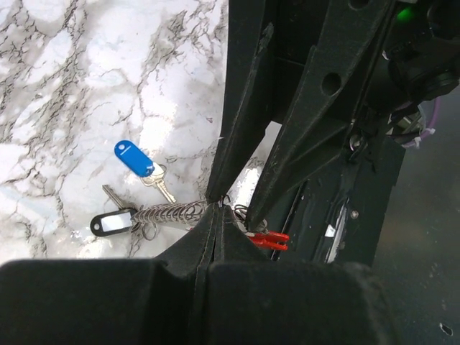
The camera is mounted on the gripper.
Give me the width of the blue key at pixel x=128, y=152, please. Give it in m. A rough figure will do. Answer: Maybe 0.02 meters.
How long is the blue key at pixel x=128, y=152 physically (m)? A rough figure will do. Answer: My estimate is 0.05 meters.
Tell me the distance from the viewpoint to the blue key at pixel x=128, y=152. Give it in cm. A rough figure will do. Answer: Approximately 30 centimeters.
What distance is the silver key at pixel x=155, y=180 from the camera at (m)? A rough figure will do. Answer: The depth is 0.31 meters.
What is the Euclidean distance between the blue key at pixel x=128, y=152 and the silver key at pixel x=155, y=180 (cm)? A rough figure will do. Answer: Roughly 4 centimeters in a straight line.
